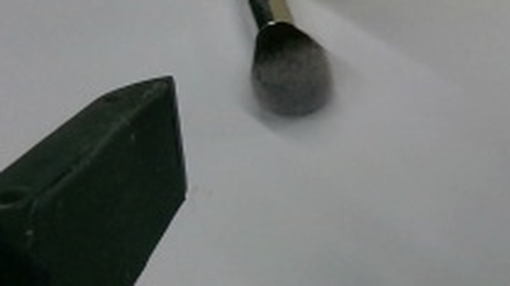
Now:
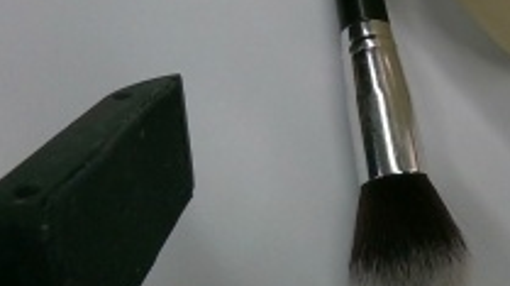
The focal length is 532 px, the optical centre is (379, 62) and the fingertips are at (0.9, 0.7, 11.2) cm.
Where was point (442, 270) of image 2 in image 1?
[305, 49]
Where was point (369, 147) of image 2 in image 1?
[257, 15]
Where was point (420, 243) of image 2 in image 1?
[290, 38]
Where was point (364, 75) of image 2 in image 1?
out of view
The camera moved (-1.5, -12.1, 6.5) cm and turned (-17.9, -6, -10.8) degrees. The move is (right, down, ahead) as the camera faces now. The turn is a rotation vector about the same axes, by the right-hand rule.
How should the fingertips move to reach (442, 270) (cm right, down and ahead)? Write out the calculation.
Same point in image 1: (305, 49)
Lens distortion: small
Without the rotation = (305, 49) rotated by (17.9, 6, 10.8) degrees = (379, -132)
Shift in y = -132 - 270 = -402 px
Pixels from centre = -132 - 62 = -194 px
Depth = (focal length * move down - pixels from centre * move ahead) / shift = (532 * (-12.1) - (-194) * 6.5) / (-402) = (-6437.2 - (-1261)) / (-402) = -5176.2 / (-402) = 12.9 cm
Right of the camera = (x - centre x) * depth / focal length = (442 - 379) * 12.9 / 532 = 1.5 cm
Down from the camera = (y - centre y) * depth / focal length = (270 - 62) * 12.9 / 532 = 5.0 cm
Offset = (right, down, depth) - fingertips = (1.5, 5.0, 12.9) - (0.9, 0.7, 11.2) = (0.6, 4.3, 1.7) cm
Would the fingertips close on that exact spot? no
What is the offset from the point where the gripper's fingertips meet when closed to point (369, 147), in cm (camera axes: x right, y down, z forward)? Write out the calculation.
Same point in image 1: (257, 15)
Lens distortion: small
Without the rotation = (257, 15) rotated by (17.9, 6, 10.8) degrees = (335, -179)
Shift in y = -179 - 147 = -326 px
Pixels from centre = -179 - 62 = -241 px
Depth = (focal length * move down - pixels from centre * move ahead) / shift = (532 * (-12.1) - (-241) * 6.5) / (-326) = (-6437.2 - (-1566.5)) / (-326) = -4870.7 / (-326) = 14.9 cm
Right of the camera = (x - centre x) * depth / focal length = (369 - 379) * 14.9 / 532 = -0.3 cm
Down from the camera = (y - centre y) * depth / focal length = (147 - 62) * 14.9 / 532 = 2.4 cm
Offset = (right, down, depth) - fingertips = (-0.3, 2.4, 14.9) - (0.9, 0.7, 11.2) = (-1.2, 1.7, 3.7) cm
Would the fingertips close on that exact spot? no
